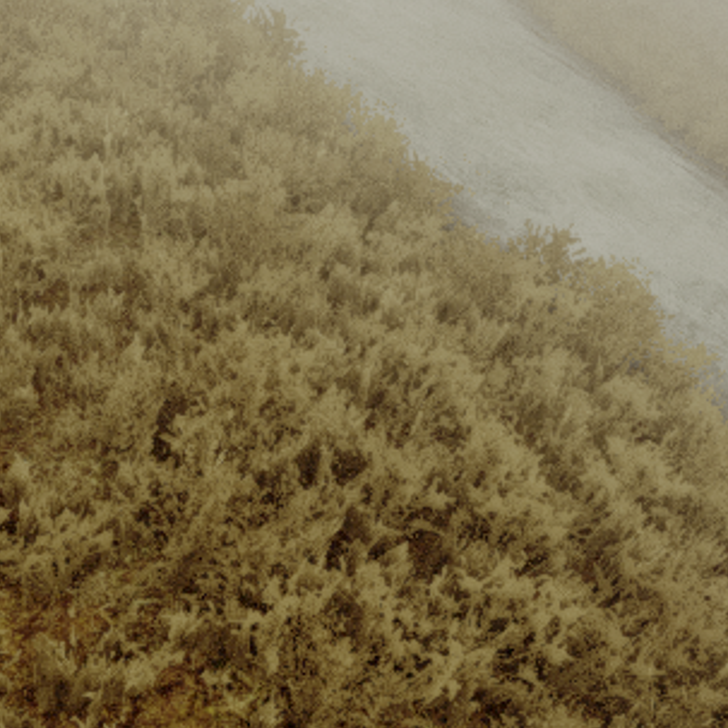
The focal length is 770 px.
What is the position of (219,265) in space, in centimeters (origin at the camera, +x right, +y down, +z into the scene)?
(-103, -65, 552)

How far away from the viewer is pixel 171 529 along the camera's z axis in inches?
138

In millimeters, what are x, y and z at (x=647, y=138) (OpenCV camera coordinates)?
(4598, -3553, 13634)

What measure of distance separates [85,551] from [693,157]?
13034 mm

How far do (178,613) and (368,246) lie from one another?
13.6 feet

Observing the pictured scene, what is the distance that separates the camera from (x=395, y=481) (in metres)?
4.31

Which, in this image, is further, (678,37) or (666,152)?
(678,37)

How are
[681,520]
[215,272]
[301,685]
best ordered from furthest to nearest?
[215,272]
[681,520]
[301,685]

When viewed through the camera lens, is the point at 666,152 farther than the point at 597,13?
No

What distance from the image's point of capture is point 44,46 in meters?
6.62

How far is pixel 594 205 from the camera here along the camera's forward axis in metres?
10.4

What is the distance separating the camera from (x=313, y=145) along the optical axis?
23.6ft

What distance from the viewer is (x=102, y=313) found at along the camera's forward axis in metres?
4.98

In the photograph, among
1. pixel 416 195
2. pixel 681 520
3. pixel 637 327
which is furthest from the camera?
pixel 416 195

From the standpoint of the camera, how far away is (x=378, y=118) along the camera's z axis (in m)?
7.55

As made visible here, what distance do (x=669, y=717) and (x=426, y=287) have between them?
3.56 m

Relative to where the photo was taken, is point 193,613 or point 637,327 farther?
point 637,327

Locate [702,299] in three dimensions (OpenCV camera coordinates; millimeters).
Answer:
(3860, -653, 9298)

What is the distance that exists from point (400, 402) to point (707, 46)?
18.9 metres

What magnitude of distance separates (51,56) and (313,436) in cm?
401

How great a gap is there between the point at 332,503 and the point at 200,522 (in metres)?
0.81

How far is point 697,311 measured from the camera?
895 cm

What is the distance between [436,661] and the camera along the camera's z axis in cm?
326
